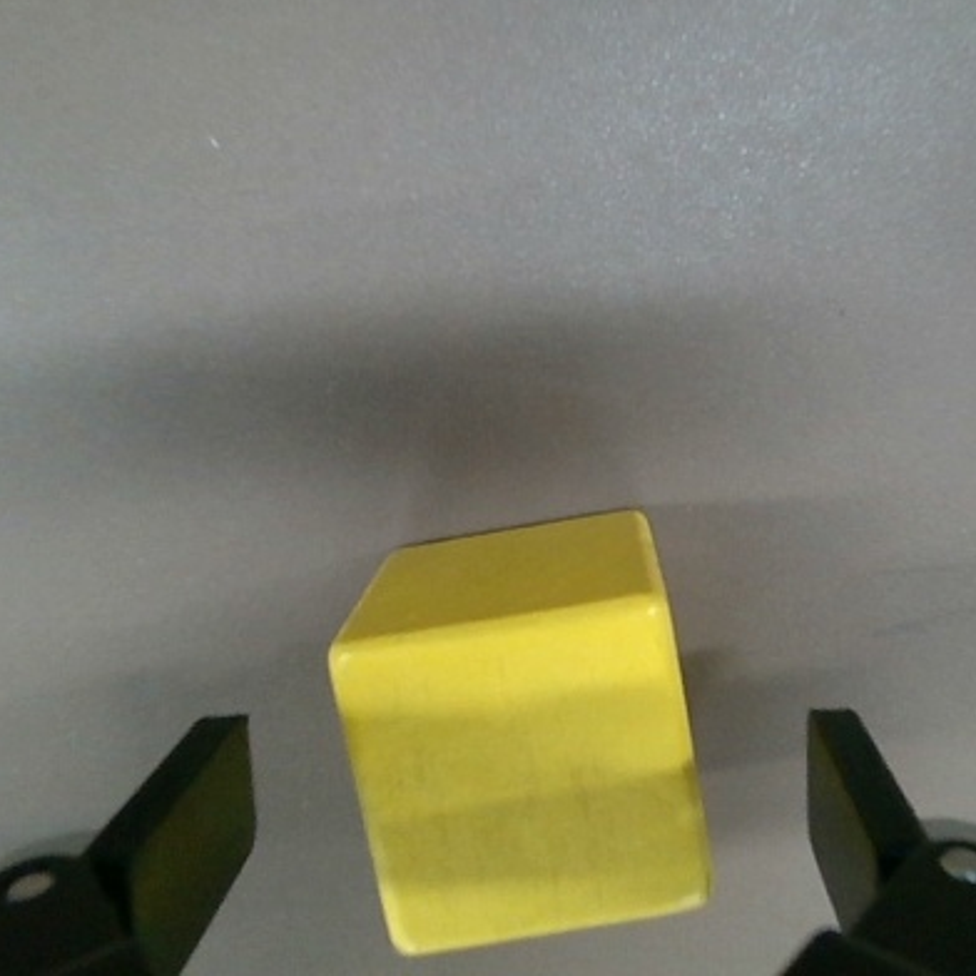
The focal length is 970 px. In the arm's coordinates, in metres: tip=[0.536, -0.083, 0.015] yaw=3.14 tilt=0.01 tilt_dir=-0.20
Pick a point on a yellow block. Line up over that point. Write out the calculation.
Yellow block: at (506, 678)
Going straight down, the gripper lands at: (530, 733)
Gap right in the image ≈ -0.002 m
Gap up in the image ≈ 0.019 m
Image right, in the arm's axes = (cos(yaw), sin(yaw)) = (cos(3.14), sin(3.14)) = (-1.000, 0.002)
Image up, in the arm's axes = (-sin(yaw), cos(yaw)) = (-0.002, -1.000)
Move = gap right × image right + gap up × image up = -0.002 × (-1.000, 0.002) + 0.019 × (-0.002, -1.000) = (0.002, -0.019) m
New position = tip + move = (0.536, -0.083) + (0.002, -0.019) = (0.538, -0.102) m
Length of the move = √(0.002² + (-0.019)²) = 0.019 m
Lined up to begin with (within 0.02 m)? 0.019 < 0.02, so yes
